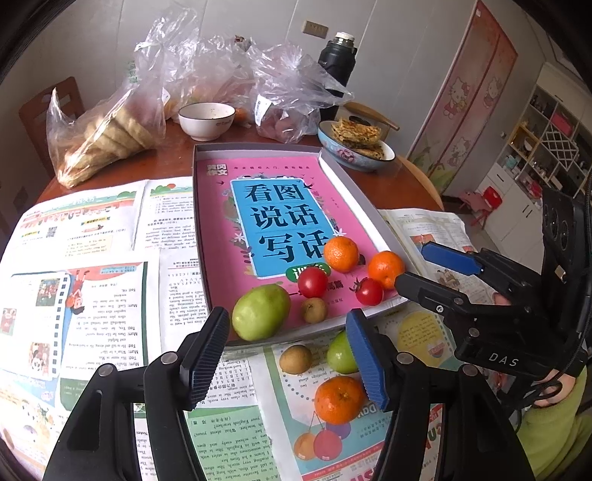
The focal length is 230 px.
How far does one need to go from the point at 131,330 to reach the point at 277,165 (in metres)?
0.31

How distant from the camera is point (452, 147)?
163.1cm

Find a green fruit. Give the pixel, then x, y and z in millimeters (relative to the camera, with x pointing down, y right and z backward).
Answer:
(260,312), at (52, -25, -160)

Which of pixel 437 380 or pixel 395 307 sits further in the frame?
pixel 395 307

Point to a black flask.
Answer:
[337, 64]

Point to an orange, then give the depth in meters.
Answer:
(338,399), 0.141 meters

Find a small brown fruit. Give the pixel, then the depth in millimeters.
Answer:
(315, 309), 192 millimeters

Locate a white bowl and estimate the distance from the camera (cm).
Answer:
[206,120], 34.8 cm

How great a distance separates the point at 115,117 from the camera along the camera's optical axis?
26.5cm

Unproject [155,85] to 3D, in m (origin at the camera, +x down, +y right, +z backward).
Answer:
(-0.271, -0.238, -0.282)

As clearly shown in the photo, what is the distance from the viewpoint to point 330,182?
1.236ft

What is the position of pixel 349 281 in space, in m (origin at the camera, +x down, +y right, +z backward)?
(0.045, 0.058, -0.248)

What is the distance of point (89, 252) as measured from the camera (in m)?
0.19

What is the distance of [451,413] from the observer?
5.0 centimetres

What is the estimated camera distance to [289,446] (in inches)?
5.15

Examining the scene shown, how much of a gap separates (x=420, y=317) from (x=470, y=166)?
8.359ft

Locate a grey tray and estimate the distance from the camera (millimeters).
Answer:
(256, 148), 359 millimeters

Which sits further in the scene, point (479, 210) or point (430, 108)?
point (479, 210)

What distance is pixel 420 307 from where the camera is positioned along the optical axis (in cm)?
26.0

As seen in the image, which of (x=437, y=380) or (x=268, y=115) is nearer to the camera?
(x=437, y=380)

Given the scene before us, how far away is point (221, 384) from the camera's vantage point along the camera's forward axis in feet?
0.51

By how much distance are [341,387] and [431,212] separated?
1.367 feet

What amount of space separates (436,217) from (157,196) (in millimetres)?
512
